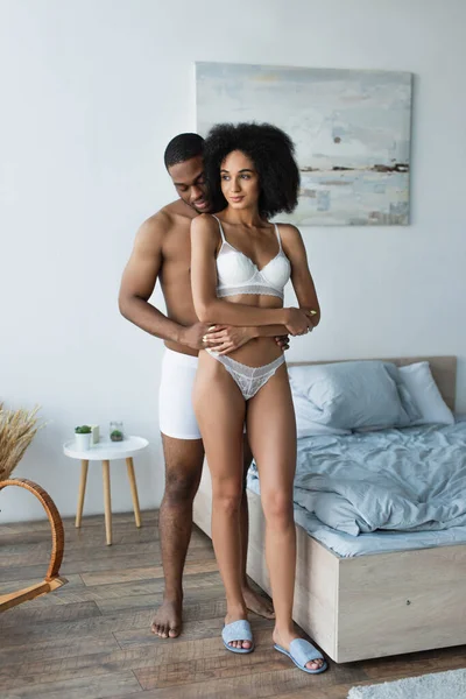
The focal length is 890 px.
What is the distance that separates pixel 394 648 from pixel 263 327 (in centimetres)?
100

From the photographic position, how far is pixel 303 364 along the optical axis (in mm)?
4406

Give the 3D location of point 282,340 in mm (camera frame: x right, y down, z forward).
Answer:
(151, -27, 2707)

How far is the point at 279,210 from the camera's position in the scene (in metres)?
2.69

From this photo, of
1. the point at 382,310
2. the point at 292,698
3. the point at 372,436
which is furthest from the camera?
the point at 382,310

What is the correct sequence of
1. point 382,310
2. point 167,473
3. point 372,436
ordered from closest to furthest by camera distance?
point 167,473, point 372,436, point 382,310

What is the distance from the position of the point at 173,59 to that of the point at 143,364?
1431 mm

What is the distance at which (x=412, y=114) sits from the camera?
454cm

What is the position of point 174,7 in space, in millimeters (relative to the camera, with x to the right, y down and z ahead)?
(-272, -1584, 4121)

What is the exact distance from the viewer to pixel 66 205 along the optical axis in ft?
13.4

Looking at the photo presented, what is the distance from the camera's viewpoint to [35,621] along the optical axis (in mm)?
2926

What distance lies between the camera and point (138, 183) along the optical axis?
4160mm

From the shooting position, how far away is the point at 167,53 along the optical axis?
163 inches

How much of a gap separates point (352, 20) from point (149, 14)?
3.34 feet

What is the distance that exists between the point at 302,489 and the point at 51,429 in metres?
1.59

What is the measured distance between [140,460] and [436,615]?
1990 millimetres

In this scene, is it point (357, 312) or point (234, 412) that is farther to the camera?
point (357, 312)

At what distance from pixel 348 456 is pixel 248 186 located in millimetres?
1284

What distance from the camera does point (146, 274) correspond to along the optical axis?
9.27 ft

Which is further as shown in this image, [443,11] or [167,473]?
[443,11]

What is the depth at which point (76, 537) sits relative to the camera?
12.7 ft

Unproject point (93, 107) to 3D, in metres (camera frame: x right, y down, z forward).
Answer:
(-0.64, -1.10, 4.07)
